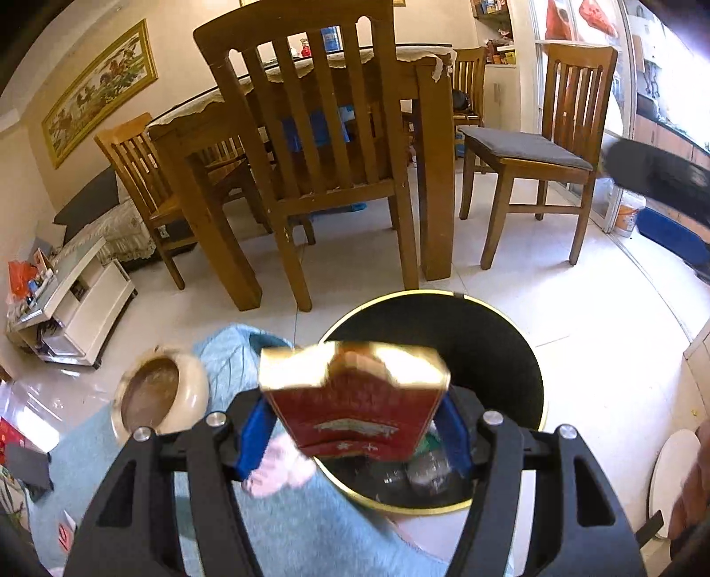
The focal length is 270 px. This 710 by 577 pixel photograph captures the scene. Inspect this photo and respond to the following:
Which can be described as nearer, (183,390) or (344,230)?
(183,390)

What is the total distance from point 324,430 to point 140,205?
4.253 feet

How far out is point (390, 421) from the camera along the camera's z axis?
93mm

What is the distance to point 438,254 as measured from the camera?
2.870 feet

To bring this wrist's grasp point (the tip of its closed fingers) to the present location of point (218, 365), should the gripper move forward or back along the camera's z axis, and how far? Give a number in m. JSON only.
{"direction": "forward", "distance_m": 0.121}

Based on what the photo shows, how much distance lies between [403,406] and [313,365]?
34 mm

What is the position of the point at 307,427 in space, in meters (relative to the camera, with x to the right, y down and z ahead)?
(-0.019, 0.051, 0.095)

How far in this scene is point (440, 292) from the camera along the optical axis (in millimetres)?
311

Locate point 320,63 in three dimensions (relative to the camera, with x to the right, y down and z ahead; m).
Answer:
(-0.074, -0.480, 0.413)

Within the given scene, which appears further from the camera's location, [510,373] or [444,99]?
[444,99]

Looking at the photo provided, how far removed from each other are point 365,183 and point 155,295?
128.2 centimetres

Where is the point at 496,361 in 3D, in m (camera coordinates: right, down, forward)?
(0.170, 0.081, 0.294)

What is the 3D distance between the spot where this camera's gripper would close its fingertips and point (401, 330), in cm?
22.6

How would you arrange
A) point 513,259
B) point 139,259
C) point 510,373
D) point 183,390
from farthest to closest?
1. point 139,259
2. point 513,259
3. point 510,373
4. point 183,390

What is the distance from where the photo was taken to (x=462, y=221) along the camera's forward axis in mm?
1189

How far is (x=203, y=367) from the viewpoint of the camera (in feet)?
0.775

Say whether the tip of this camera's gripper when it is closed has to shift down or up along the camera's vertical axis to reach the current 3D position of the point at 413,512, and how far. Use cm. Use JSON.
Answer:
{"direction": "down", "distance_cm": 12.8}

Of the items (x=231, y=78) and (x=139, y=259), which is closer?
(x=231, y=78)

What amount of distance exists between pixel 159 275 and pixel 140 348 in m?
0.577

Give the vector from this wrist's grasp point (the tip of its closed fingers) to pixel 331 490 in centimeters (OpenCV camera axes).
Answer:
(-1.8, 10.6, 2.8)

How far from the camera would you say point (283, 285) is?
1.068m

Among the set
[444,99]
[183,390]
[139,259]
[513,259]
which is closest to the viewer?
[183,390]

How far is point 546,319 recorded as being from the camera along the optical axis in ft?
2.417

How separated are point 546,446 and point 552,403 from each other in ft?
2.357

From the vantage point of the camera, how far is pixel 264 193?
65.3cm

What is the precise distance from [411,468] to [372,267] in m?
0.833

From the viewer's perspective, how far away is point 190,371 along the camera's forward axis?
0.703 ft
